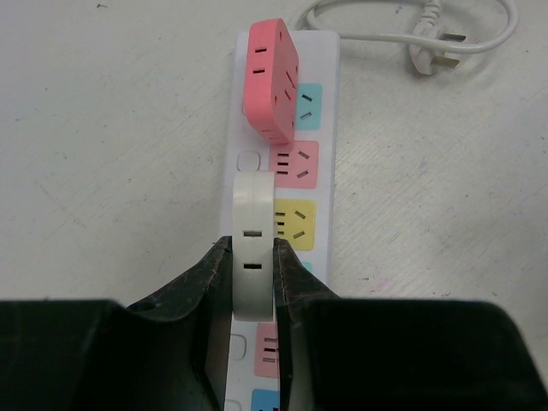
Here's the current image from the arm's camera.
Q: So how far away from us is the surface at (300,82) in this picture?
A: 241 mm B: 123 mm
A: A
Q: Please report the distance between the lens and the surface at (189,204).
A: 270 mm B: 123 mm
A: A
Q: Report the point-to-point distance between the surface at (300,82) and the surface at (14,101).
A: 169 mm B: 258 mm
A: B
